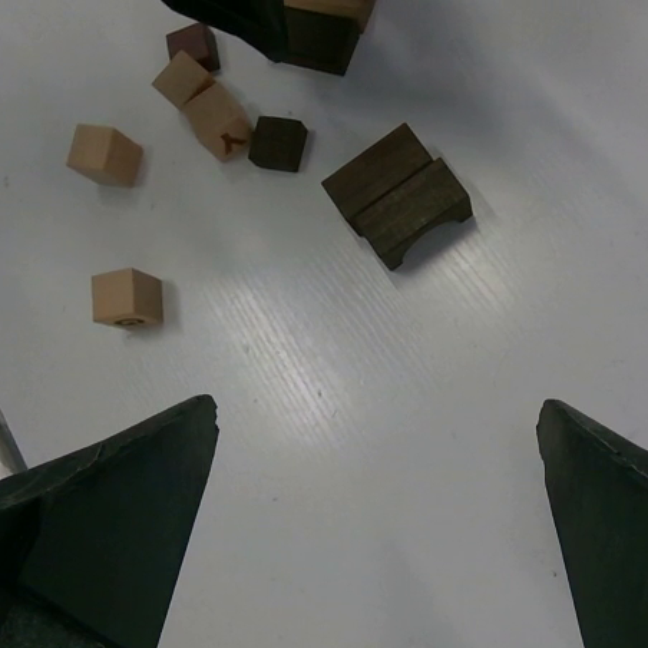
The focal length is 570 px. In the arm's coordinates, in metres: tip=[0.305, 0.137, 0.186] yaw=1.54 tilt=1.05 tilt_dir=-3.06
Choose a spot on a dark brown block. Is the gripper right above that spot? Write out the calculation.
Dark brown block: at (194, 39)
Where the gripper would land: (452, 424)
Error right in the image ≈ -0.166 m
Error up in the image ≈ 0.256 m
Image right, in the arm's axes = (cos(yaw), sin(yaw)) = (cos(1.54), sin(1.54)) = (0.031, 1.000)
Image up, in the arm's axes = (-sin(yaw), cos(yaw)) = (-1.000, 0.031)
Move = error right * image right + error up * image up = -0.166 * (0.031, 1.000) + 0.256 * (-1.000, 0.031) = (-0.261, -0.158) m
Target = tip + move = (0.305, 0.137) + (-0.261, -0.158) = (0.044, -0.021) m
Distance to move = sqrt((-0.261)^2 + (-0.158)^2) = 0.305 m
Lined up (within 0.02 m)? 0.305 >= 0.02, so no
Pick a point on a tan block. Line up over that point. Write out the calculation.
Tan block: at (124, 294)
Where the gripper would land: (452, 424)
Error right in the image ≈ -0.194 m
Error up in the image ≈ 0.078 m
Image right, in the arm's axes = (cos(yaw), sin(yaw)) = (cos(1.54), sin(1.54)) = (0.031, 1.000)
Image up, in the arm's axes = (-sin(yaw), cos(yaw)) = (-1.000, 0.031)
Move = error right * image right + error up * image up = -0.194 * (0.031, 1.000) + 0.078 * (-1.000, 0.031) = (-0.084, -0.192) m
Target = tip + move = (0.305, 0.137) + (-0.084, -0.192) = (0.221, -0.055) m
Distance to move = sqrt((-0.084)^2 + (-0.192)^2) = 0.210 m
Lined up before moving (within 0.02 m)? 0.210 >= 0.02, so no
